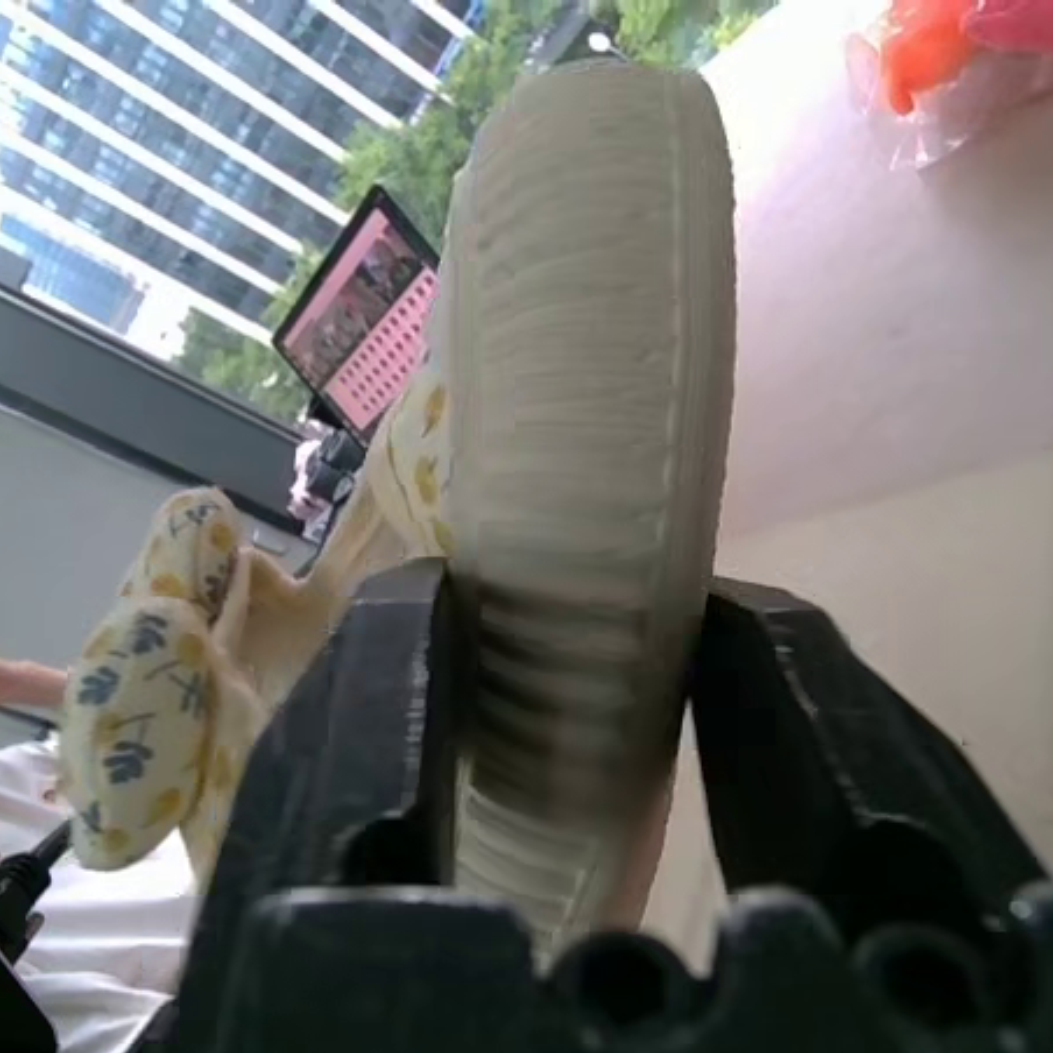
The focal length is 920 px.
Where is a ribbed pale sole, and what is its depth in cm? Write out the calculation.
Pixel: (590, 231)
Opposite edges: (450, 506), (718, 506)
Apparent size = 718 - 450 = 268 px
Real size ≈ 2.7 cm
Distance = focal length × real size / apparent size = 920 × 2.7 / 268 = 9.3 cm
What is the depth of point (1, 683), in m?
0.96
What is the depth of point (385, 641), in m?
0.08
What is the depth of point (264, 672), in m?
0.17
